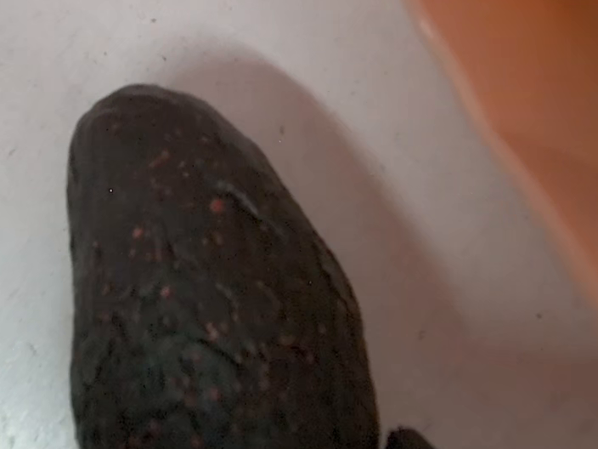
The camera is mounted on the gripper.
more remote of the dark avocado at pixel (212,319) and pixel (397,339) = pixel (397,339)
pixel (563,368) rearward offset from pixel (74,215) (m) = 0.032
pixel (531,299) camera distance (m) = 0.136
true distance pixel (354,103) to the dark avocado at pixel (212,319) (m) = 0.068
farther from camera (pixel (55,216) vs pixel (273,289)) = pixel (55,216)
